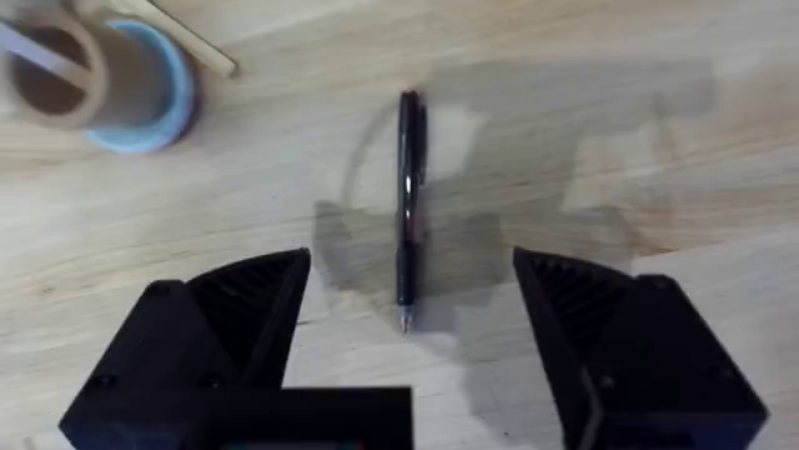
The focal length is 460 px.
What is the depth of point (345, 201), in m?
0.284
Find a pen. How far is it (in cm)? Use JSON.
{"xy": [412, 144], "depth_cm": 26.8}
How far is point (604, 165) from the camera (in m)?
0.262
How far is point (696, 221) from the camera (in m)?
0.258
